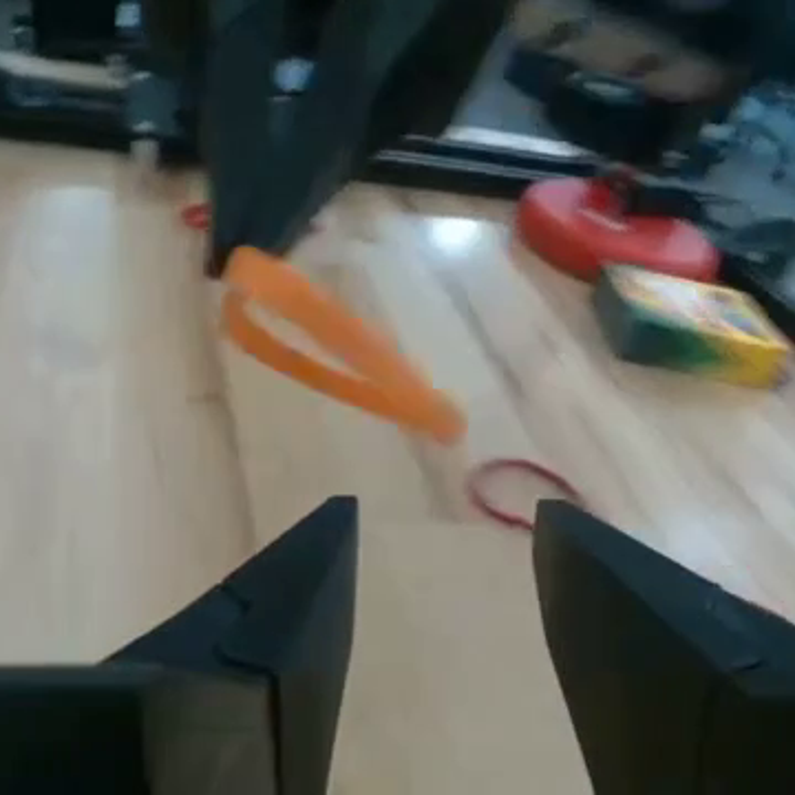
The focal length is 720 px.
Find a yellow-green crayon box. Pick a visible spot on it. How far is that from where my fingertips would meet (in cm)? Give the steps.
Where the fingertips would meet: at (460, 523), depth ≈ 10.9 cm
Yellow-green crayon box: at (679, 323), depth ≈ 39.9 cm
Forward = object depth − fingertip depth = 39.9 − 10.9 = 29.0 cm
Right of the fingertips ≈ 15.1 cm
Down from the fingertips ≈ -6.2 cm
Distance = √(forward² + right² + down²) = √(29.0² + 15.1² + (-6.2)²) = 33.3 cm
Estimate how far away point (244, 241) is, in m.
0.109
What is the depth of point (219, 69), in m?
0.114
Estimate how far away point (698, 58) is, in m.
0.156
